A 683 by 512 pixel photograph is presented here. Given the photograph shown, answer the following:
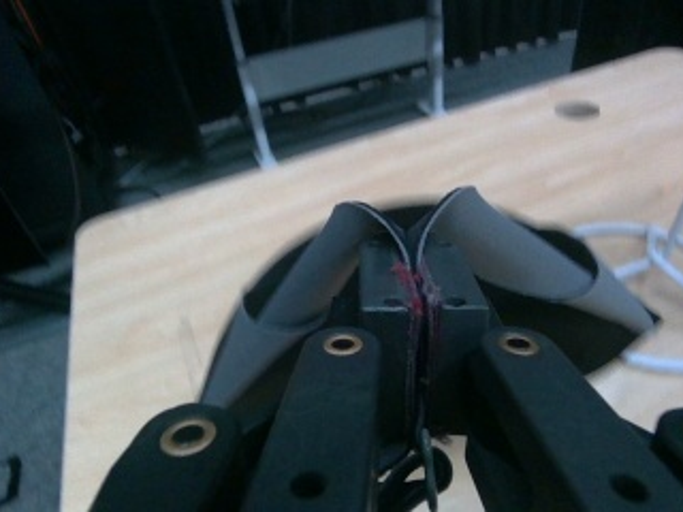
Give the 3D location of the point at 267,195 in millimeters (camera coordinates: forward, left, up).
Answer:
(467, 73, 61)

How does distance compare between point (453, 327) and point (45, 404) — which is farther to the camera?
point (45, 404)

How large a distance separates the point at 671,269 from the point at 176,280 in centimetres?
36.6

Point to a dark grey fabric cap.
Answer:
(564, 329)

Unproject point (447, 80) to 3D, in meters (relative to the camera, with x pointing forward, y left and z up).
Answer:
(2.269, -0.524, 0.871)

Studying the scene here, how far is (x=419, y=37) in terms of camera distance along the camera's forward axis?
1772 millimetres

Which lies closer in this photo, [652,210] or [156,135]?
[652,210]

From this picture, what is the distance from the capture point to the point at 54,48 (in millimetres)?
1633

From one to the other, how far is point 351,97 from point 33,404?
178.7 centimetres

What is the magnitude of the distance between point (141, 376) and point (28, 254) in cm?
135.7

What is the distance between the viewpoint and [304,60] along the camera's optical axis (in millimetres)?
1668

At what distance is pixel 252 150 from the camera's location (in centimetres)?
196.9

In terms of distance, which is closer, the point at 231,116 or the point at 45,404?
the point at 45,404

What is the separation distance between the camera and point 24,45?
122.1 centimetres

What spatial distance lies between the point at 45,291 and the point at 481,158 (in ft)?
3.99

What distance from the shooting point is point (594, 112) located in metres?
0.52

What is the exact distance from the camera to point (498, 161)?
0.46m

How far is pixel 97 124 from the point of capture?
1.83 m
